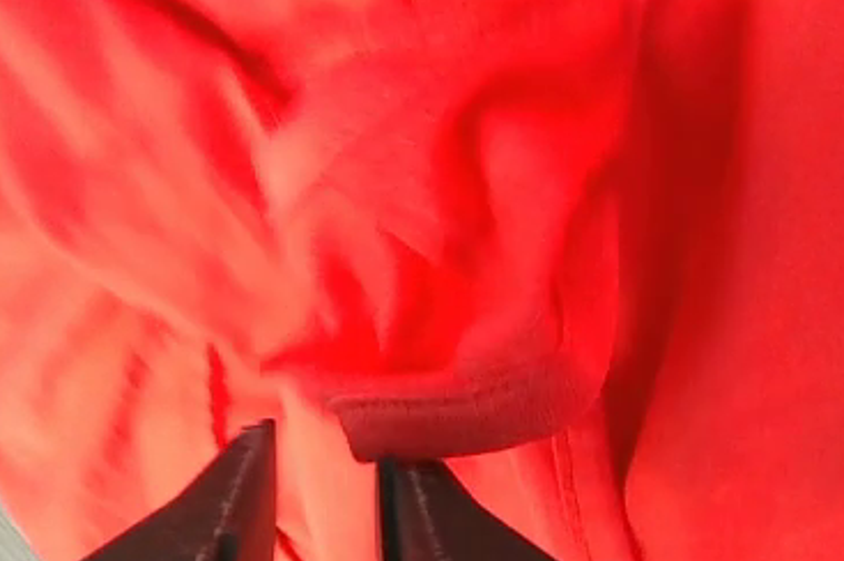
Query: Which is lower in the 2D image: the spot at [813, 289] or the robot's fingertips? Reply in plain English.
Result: In the 2D image, the robot's fingertips appear lower than the spot at [813, 289].
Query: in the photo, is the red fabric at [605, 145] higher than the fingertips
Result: Yes.
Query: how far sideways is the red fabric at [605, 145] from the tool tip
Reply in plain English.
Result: Measured sideways from the fingers, the position of the red fabric at [605, 145] is 4 cm to the right.
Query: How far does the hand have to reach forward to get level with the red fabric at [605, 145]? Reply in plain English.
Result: The forward distance from the fingertips along the approach axis to the red fabric at [605, 145] is 3 cm.
